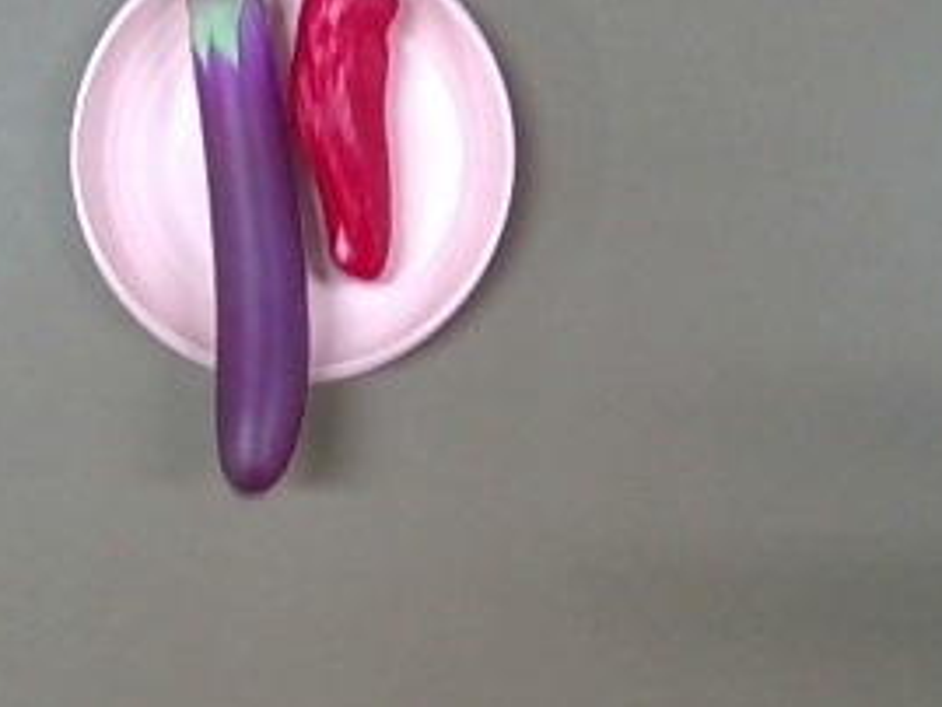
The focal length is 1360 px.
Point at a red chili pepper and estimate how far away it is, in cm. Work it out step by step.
Position in the image: (337, 89)
Edges: (290, 65), (388, 73)
Span in pixels = √((388 − 290)² + (73 − 65)²) = 98 px
True span ≈ 4.2 cm
Depth = focal length × true span / span in pixels = 1360 × 4.2 / 98 = 58.3 cm
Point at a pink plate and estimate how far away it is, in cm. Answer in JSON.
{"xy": [141, 176], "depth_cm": 62.4}
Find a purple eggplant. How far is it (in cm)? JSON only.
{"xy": [236, 61], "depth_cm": 57.3}
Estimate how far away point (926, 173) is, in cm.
60.6
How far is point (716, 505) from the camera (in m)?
0.626
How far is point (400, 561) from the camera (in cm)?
63.9
